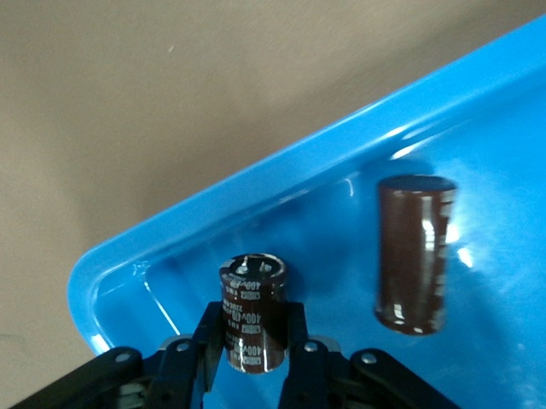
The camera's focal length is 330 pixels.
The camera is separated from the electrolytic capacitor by 0.133 m.
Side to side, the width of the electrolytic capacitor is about 0.027 m.
